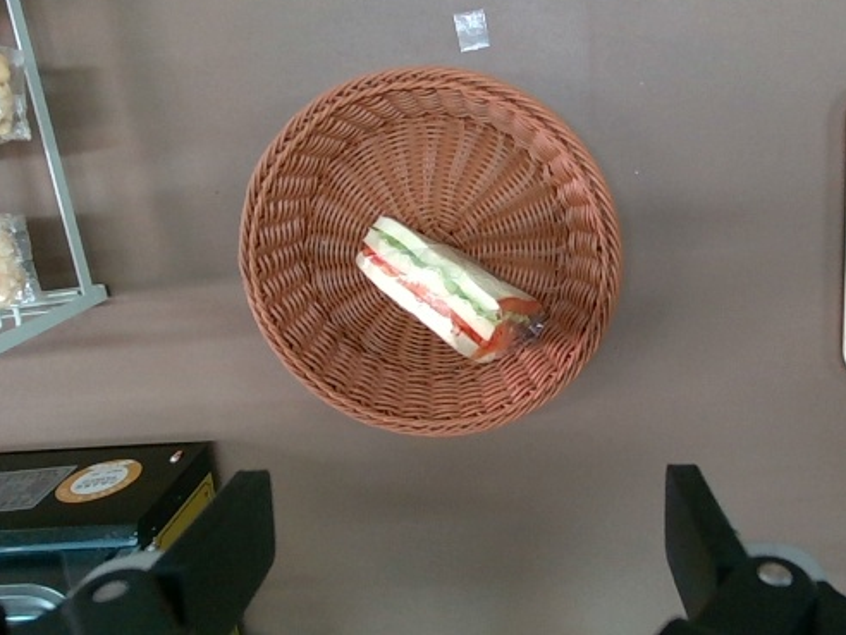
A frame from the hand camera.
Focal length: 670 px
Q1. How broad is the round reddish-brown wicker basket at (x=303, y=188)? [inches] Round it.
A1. Maybe 12 in.

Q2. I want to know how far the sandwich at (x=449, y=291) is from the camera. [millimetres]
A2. Close to 473 mm.

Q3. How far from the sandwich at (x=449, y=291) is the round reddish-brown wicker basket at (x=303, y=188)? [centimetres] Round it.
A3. The distance is about 16 cm.

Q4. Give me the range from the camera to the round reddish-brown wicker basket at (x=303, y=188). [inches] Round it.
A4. Looks like 21 in.

